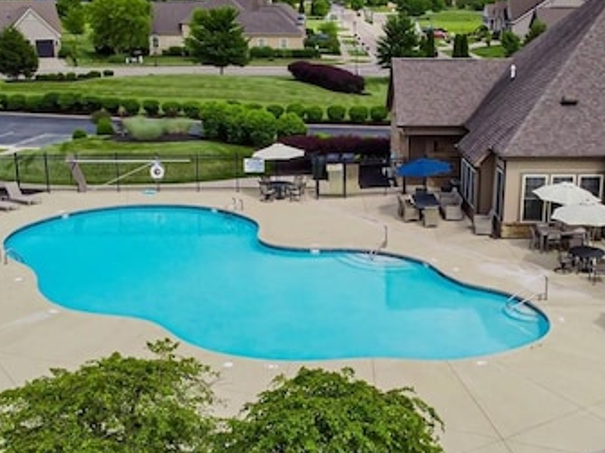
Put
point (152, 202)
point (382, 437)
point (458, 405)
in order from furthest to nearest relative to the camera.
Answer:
point (152, 202) → point (458, 405) → point (382, 437)

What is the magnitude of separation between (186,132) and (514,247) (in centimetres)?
2337

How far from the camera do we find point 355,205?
33.1 m

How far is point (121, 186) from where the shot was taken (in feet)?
120

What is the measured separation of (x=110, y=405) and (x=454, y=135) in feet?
78.8

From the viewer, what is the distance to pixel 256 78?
243 ft

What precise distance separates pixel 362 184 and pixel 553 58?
30.9 ft

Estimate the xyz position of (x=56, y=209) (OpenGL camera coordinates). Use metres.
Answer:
(-9.41, 0.65, -33.10)

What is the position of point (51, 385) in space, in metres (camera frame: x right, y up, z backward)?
(-3.82, -2.43, -13.11)

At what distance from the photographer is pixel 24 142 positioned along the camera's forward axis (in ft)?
156

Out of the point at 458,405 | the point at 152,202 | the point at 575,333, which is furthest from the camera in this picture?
the point at 152,202

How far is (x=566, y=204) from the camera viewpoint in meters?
25.1

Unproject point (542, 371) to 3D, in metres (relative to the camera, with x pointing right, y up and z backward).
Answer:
(5.32, -3.21, -18.64)

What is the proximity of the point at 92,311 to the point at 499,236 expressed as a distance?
13.3 metres

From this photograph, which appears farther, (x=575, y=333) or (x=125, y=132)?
(x=125, y=132)

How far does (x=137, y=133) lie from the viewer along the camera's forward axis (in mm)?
44265

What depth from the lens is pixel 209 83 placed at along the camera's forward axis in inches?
2762

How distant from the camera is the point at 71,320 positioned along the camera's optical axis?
21971 millimetres

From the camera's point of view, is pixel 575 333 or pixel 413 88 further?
pixel 413 88

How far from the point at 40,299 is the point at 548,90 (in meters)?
17.4

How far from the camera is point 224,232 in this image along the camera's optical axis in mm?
31547

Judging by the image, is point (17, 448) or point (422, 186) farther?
point (422, 186)

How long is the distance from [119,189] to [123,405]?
952 inches
